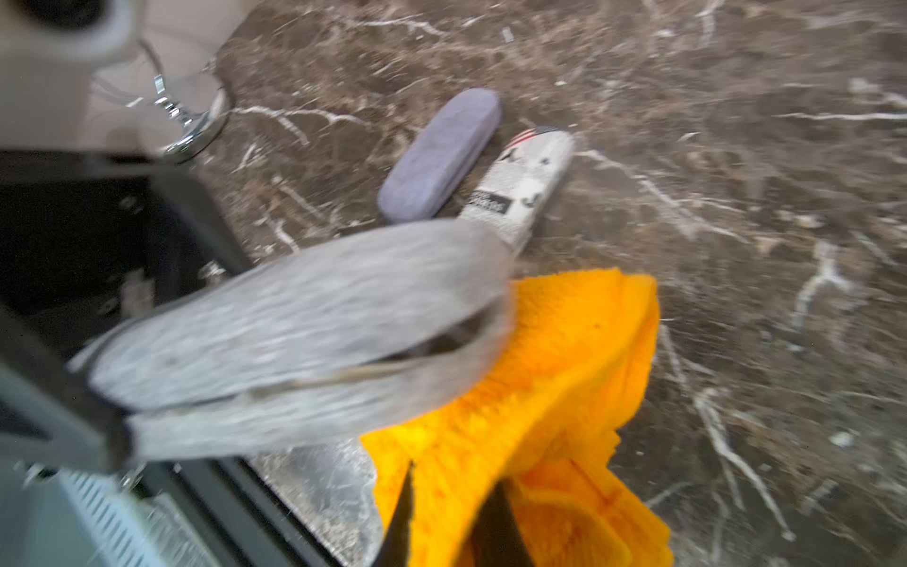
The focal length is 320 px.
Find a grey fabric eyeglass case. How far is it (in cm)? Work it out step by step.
Position in the image: (439, 158)
Edge pixels: (416, 137), (465, 174)
Apparent size = √((465 − 416)² + (174 − 137)²) = 61 px
Actual size ≈ 6.0 cm
Distance from the camera = focal length × actual size / apparent size = 320 × 6.0 / 61 = 31.5 cm
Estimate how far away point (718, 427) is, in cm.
21.8
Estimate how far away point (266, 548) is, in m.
0.26
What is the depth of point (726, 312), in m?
0.24
